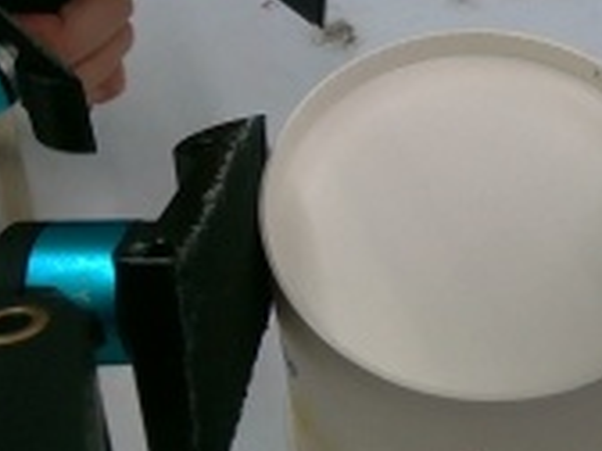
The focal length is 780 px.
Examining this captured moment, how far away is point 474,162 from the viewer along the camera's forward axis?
97 mm

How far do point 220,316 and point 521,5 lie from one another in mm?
383

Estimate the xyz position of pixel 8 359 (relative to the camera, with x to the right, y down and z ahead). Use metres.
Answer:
(-0.024, 0.011, 0.068)

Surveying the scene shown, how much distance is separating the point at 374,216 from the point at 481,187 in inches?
0.55

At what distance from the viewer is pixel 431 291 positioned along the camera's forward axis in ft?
0.289

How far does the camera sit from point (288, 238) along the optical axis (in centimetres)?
9.6

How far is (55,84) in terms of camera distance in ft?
0.587

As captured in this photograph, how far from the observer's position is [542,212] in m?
0.092

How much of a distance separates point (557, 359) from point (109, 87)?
240 mm

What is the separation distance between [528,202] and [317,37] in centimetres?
34.6

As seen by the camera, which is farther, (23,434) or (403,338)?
(403,338)

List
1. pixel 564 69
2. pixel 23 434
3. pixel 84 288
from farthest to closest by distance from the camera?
1. pixel 564 69
2. pixel 84 288
3. pixel 23 434

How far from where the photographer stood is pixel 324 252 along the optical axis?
9.4 centimetres

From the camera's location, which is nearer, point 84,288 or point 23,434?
point 23,434

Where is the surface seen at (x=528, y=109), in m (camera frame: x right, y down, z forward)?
(0.030, -0.015, 0.100)

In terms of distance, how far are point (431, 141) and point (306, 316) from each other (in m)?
0.028

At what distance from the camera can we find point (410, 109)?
4.04 inches

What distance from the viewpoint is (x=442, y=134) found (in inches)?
3.94

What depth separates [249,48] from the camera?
0.427 metres

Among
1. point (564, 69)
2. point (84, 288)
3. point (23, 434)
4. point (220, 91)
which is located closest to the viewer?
point (23, 434)

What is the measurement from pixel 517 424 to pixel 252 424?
200 millimetres

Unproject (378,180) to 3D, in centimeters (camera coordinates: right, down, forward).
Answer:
(1.0, -0.6, 9.7)
